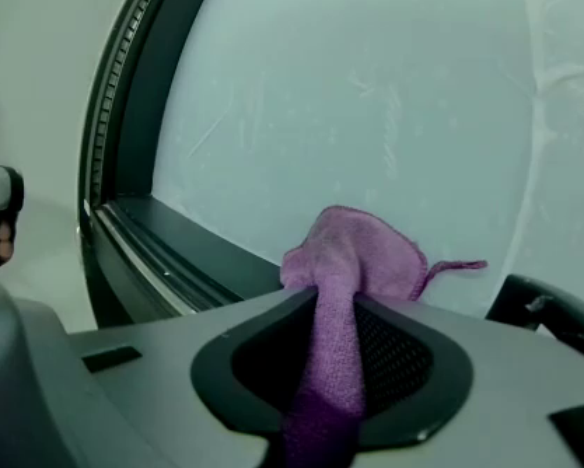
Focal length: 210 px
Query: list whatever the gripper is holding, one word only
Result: Cloth
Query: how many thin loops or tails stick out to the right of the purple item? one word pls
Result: One
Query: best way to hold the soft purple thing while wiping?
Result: Pinch a bunched fold firmly
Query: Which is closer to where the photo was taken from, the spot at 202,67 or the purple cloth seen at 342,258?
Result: The purple cloth seen at 342,258.
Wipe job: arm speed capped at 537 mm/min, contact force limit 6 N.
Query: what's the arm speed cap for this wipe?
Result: The arm speed is capped at 537 mm/min.
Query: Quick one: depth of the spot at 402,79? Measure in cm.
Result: 10 centimetres.
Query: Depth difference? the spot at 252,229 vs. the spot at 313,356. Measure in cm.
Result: 9 centimetres.
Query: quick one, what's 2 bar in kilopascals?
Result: 200 kPa
